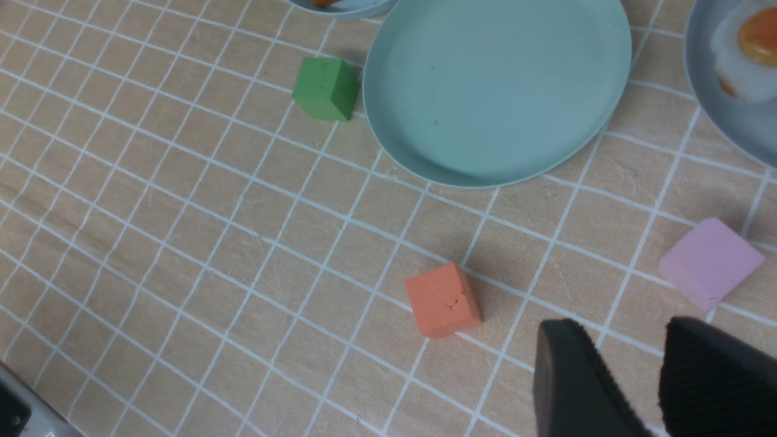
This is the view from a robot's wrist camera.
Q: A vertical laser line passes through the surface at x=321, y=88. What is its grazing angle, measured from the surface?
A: 89 deg
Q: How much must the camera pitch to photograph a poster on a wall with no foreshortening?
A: 63 deg
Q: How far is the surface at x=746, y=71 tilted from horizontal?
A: 10 deg
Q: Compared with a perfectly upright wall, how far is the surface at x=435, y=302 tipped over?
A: 89 deg
